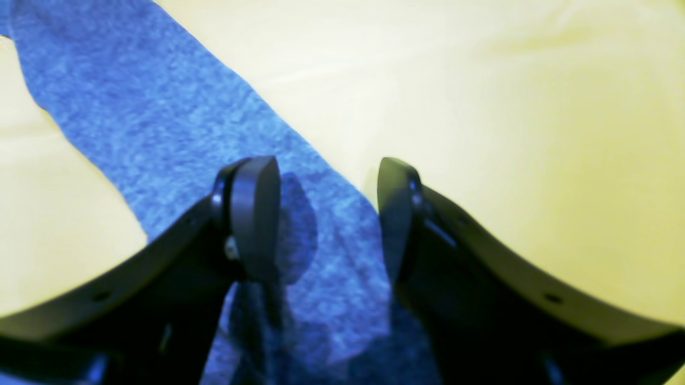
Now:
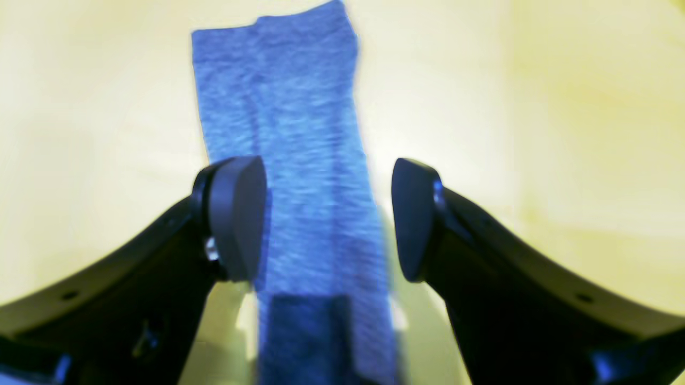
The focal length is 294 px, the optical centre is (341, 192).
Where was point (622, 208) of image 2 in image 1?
[253, 75]
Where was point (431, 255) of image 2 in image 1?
on the gripper
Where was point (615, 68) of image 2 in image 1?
out of view
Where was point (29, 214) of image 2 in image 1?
out of view
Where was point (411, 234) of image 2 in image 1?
on the gripper
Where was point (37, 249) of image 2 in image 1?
out of view
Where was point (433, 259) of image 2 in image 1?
on the gripper
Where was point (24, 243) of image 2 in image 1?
out of view
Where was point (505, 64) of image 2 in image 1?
out of view
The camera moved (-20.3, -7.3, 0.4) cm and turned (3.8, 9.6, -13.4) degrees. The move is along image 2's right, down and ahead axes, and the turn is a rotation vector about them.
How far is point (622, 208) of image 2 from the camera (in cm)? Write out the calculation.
Same point in image 1: (253, 75)
Lens distortion: small
Without the rotation = (253, 75) rotated by (-3.8, -9.6, 13.4) degrees = (229, 67)
Parallax in x = 229 - 622 = -393 px
Pixels from centre = 229 - 341 = -112 px
Depth = (focal length * move right - pixels from centre * move ahead) / parallax = (294 * (-20.3) - (-112) * 0.4) / (-393) = (-5968.2 - (-44.8)) / (-393) = -5923.4 / (-393) = 15.1 cm
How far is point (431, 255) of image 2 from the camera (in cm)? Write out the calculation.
Same point in image 1: it moves with the camera, so can't triangulate
Estimated depth: about 8.4 cm
